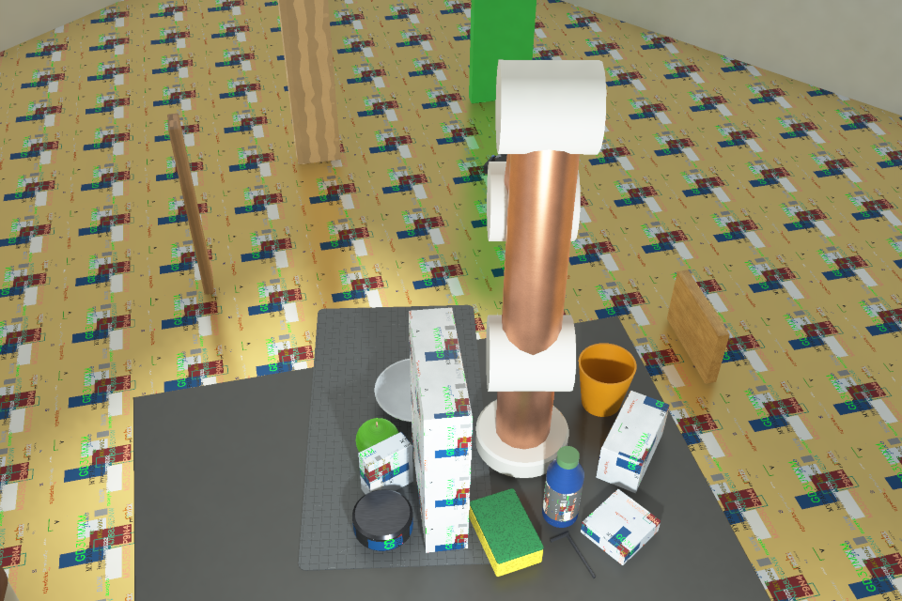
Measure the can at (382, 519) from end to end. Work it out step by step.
True size ≈ 8.7 cm
Endpoints: (382, 489), (382, 550)
Size in the image = 550 − 489 = 61 px
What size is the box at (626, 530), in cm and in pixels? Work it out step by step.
True size ≈ 8.0 cm
Endpoints: (597, 507), (643, 544)
Size in the image = √((643 − 597)² + (544 − 507)²) = 59 px
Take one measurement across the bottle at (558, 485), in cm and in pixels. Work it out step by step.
True size ≈ 5.1 cm
Endpoints: (545, 484), (582, 489)
Size in the image = √((582 − 545)² + (489 − 484)²) = 37 px
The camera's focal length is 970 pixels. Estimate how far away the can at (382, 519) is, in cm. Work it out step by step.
Distance from the camera = focal length × true size ÷ size in the image = 970 × 8.7 ÷ 61 = 138.3 cm
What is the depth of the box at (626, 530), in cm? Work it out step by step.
Distance from the camera = focal length × true size ÷ size in the image = 970 × 8.0 ÷ 59 = 131.5 cm
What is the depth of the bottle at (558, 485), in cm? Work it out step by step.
Distance from the camera = focal length × true size ÷ size in the image = 970 × 5.1 ÷ 37 = 133.7 cm
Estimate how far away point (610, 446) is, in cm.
140.3
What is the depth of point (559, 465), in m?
1.314
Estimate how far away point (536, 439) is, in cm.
143.3
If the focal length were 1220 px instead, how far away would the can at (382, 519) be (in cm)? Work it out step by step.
Distance from the camera = focal length × true size ÷ size in the image = 1220 × 8.7 ÷ 61 = 174.0 cm
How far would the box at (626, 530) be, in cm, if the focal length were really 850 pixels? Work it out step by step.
Distance from the camera = focal length × true size ÷ size in the image = 850 × 8.0 ÷ 59 = 115.3 cm
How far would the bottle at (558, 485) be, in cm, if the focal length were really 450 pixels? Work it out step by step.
Distance from the camera = focal length × true size ÷ size in the image = 450 × 5.1 ÷ 37 = 62.0 cm
